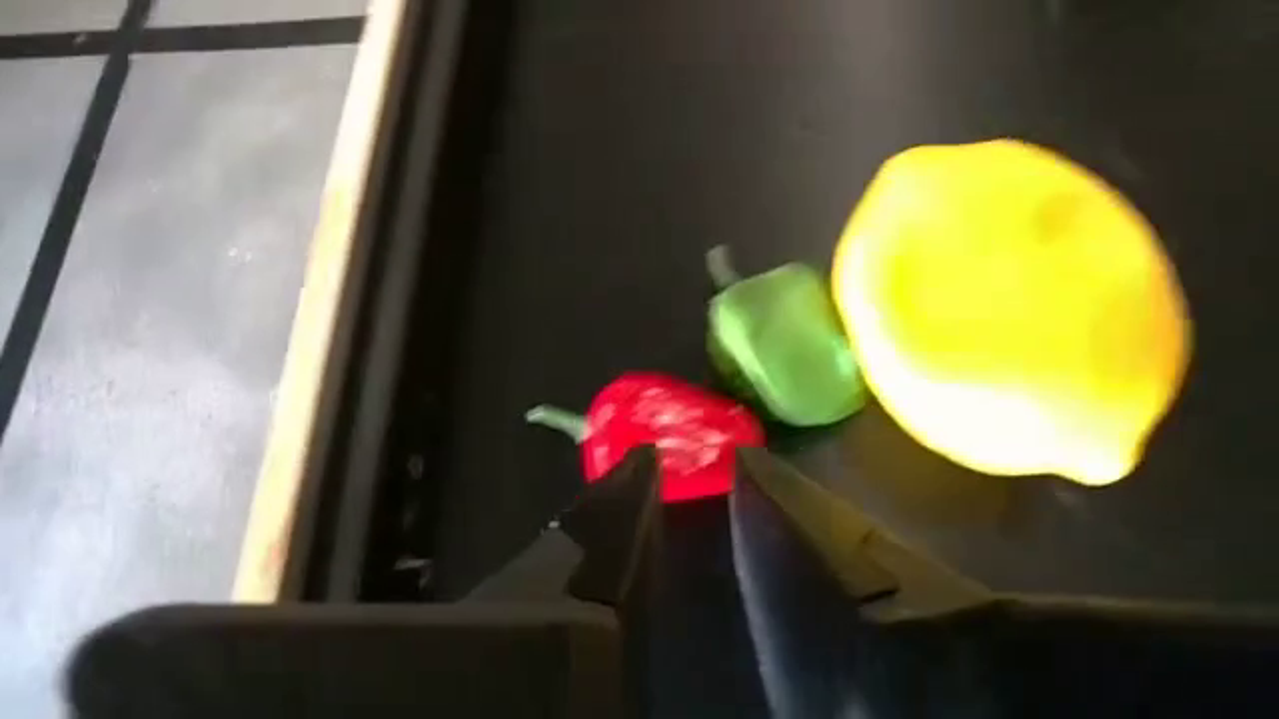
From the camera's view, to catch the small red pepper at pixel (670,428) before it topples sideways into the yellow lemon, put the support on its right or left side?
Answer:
right
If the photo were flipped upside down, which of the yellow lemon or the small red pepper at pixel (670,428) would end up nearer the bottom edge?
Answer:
the yellow lemon
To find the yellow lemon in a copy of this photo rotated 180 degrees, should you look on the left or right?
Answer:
left
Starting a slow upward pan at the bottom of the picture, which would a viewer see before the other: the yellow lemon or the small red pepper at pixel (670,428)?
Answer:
the small red pepper
